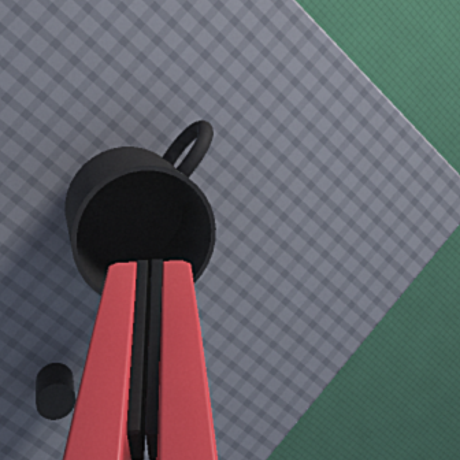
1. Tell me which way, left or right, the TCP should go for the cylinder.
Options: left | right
left
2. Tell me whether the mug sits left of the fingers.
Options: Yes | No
Yes
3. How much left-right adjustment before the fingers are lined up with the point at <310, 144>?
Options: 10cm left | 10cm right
10cm right
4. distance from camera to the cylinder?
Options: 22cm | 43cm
43cm
